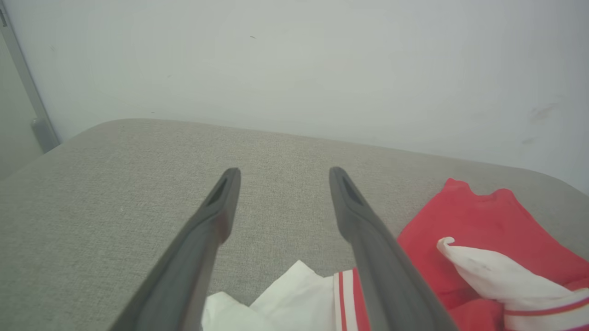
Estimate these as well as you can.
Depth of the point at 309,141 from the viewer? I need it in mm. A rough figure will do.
456mm

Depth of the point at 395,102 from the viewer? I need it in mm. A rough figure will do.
599mm

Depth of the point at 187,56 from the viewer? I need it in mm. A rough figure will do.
544mm

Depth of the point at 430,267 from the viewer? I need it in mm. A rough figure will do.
229mm

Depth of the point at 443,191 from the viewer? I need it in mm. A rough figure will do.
343mm

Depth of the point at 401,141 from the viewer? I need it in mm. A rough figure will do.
663mm

